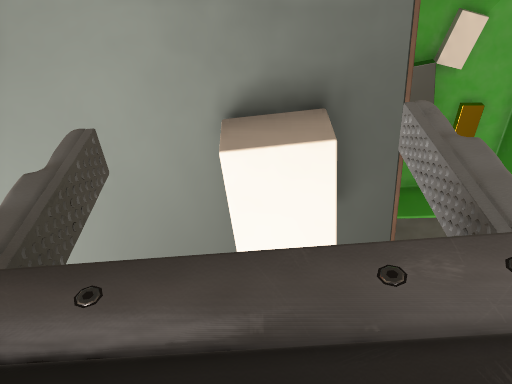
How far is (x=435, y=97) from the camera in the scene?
45.62 inches

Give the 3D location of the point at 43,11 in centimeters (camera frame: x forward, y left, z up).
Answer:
(28.5, 13.9, 11.8)

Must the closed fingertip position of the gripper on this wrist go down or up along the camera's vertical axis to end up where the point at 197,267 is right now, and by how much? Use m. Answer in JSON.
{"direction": "down", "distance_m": 0.033}

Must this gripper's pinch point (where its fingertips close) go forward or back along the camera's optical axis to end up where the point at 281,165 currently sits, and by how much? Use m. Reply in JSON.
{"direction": "forward", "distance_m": 0.137}

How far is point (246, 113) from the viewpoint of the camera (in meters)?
0.331

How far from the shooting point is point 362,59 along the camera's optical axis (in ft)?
1.013

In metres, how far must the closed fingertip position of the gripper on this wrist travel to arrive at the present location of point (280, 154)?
0.134

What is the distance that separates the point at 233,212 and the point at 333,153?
3.36 inches

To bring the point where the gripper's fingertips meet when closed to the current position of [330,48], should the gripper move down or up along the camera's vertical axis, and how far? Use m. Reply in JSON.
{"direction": "up", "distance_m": 0.080}

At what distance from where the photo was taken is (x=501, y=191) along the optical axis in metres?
0.106

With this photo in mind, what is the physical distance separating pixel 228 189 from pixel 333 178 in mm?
75

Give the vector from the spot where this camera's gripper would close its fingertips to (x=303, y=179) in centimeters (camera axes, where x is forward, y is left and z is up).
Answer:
(14.5, -3.6, -1.1)

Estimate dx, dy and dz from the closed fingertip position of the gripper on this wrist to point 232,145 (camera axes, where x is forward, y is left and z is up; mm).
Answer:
(135, 14, 12)

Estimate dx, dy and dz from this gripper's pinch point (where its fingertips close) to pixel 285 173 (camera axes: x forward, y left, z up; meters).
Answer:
(0.141, -0.023, -0.007)

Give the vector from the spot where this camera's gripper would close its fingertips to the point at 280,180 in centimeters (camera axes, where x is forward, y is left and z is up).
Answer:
(14.5, -2.0, -1.2)

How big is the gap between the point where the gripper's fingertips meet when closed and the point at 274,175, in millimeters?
143

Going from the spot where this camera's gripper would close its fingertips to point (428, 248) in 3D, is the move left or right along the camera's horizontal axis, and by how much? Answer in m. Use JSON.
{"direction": "right", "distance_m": 0.032}

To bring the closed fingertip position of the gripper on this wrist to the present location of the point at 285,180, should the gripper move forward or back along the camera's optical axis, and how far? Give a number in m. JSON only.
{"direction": "forward", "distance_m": 0.145}

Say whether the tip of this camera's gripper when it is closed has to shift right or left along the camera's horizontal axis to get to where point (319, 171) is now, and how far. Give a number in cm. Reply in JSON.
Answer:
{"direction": "right", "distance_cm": 4.7}

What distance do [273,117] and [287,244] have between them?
0.326 feet
